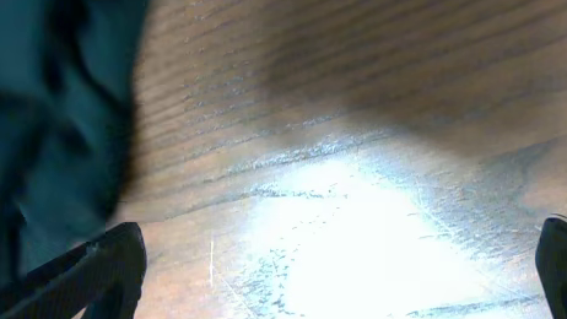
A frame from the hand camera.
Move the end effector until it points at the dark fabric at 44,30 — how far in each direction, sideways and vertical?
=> 110 millimetres left and 36 millimetres up
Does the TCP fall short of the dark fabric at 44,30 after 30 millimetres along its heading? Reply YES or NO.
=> YES
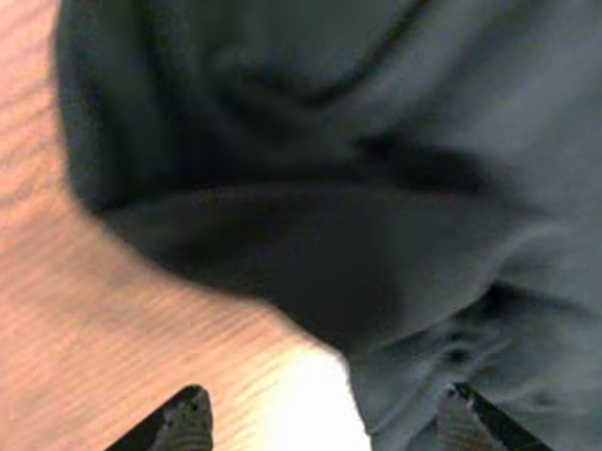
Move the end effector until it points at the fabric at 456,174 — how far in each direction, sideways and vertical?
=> 47 millimetres right and 26 millimetres up
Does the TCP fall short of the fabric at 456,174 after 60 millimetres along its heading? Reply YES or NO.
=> YES
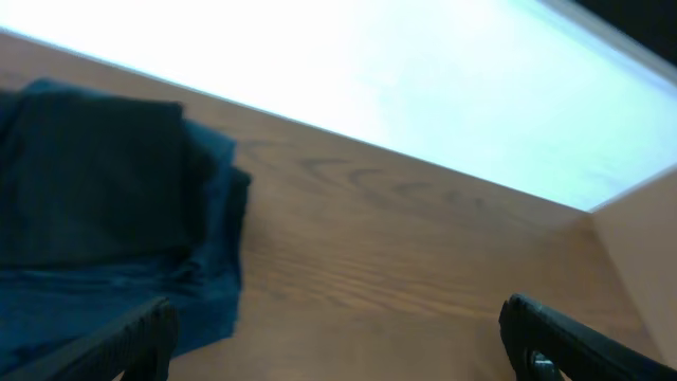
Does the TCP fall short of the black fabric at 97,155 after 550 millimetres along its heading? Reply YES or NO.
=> NO
